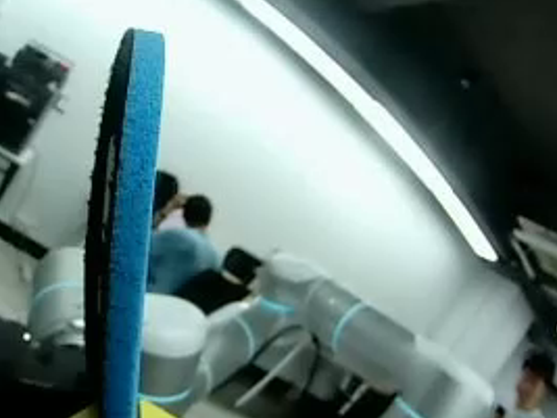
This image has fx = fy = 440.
the spot at <359, 266> distance from viewpoint: 13.6 ft
viewer distance to the spot at <71, 205>: 9.7 ft
distance from camera to the spot at <485, 57>: 10.2 ft
which farther the spot at <215, 218> vs the spot at <32, 101>: The spot at <215, 218>
